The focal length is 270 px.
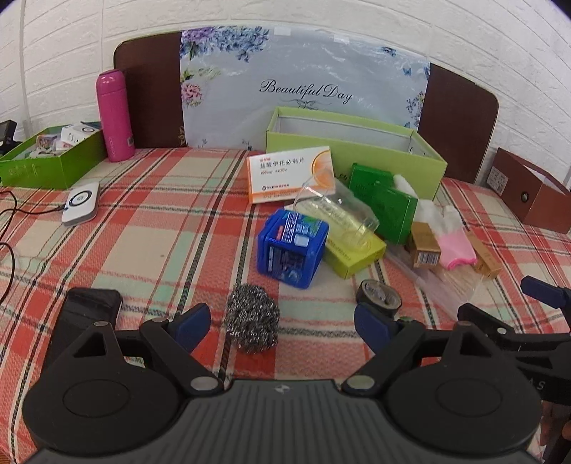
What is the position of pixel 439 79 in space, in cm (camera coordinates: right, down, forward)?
(31.6, -32.6, 38.8)

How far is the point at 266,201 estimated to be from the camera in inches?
13.46

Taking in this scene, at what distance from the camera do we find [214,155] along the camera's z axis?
1.558 feet

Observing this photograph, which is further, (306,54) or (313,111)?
(313,111)

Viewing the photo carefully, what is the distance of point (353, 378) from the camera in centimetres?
6.1

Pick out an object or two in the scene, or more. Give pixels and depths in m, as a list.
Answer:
- steel scourer (253, 323): 0.186 m
- blue box (291, 248): 0.233 m
- glossy floral board (303, 89): 0.432 m
- checked tablecloth (149, 228): 0.306 m

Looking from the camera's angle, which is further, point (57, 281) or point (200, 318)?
point (57, 281)

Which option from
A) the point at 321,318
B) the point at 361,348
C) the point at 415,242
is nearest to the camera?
the point at 361,348

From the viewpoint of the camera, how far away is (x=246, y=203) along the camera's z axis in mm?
361

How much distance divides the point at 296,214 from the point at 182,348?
8.02 inches

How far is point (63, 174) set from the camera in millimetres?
344

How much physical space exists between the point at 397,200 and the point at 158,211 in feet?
1.009

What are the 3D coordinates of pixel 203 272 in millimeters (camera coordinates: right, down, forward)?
(-81, 32, 266)

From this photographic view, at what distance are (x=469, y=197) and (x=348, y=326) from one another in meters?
0.426

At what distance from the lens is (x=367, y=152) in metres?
0.339

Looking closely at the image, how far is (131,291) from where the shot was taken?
235mm

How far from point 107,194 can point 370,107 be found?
495 mm

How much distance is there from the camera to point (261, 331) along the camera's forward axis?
0.185m
